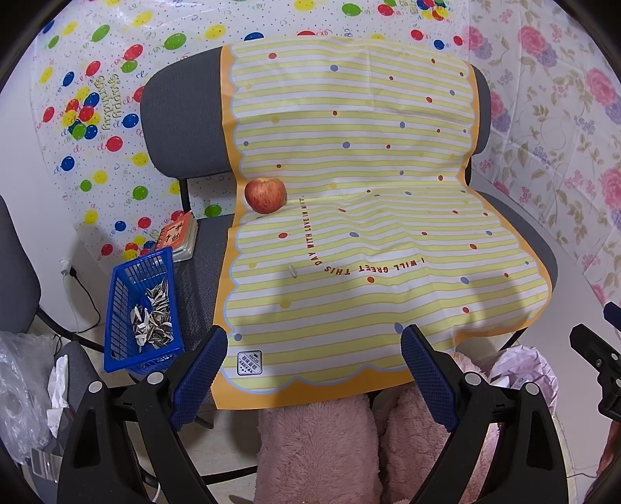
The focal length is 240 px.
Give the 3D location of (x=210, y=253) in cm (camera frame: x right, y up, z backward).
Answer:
(-17.5, 1.8, -38.4)

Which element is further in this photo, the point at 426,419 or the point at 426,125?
the point at 426,125

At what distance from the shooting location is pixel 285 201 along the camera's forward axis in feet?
1.640

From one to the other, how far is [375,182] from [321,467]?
53.8cm

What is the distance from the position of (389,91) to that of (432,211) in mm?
265

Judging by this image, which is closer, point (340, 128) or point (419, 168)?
point (340, 128)

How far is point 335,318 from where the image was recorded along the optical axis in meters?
0.274

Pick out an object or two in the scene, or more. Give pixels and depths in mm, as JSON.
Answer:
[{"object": "blue basket", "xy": [143, 310], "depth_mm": 278}, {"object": "yellow striped cloth", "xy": [368, 217], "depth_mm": 419}, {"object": "single sunflower seed shell", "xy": [292, 270], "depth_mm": 333}, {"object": "red apple", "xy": [265, 194], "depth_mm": 420}, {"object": "small booklet", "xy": [176, 234], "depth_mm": 384}]

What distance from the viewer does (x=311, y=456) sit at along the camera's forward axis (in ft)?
0.664

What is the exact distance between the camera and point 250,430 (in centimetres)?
67.8

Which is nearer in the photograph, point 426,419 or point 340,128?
point 426,419

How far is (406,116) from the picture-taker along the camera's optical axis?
1.341 ft

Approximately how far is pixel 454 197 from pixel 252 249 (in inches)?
18.24

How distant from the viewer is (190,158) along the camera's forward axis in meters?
0.406

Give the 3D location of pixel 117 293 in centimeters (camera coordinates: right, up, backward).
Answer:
(-27.2, -4.1, -25.1)

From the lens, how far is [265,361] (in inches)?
9.70

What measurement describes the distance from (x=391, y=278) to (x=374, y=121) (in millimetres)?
321

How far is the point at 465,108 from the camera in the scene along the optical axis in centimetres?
39.2
